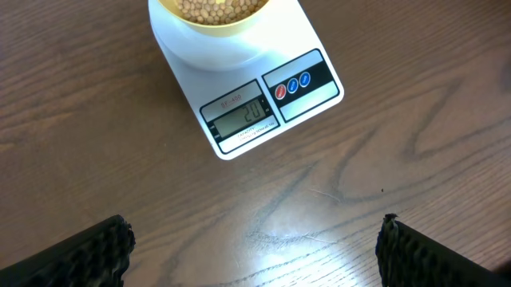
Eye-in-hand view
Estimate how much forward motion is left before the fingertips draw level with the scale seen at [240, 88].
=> approximately 0.194 metres
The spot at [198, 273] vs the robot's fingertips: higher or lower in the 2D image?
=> lower
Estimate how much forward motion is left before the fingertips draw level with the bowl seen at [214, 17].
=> approximately 0.195 metres
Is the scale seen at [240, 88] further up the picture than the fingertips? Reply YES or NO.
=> YES
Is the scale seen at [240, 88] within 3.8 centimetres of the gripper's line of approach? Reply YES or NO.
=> YES
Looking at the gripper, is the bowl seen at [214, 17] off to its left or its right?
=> left
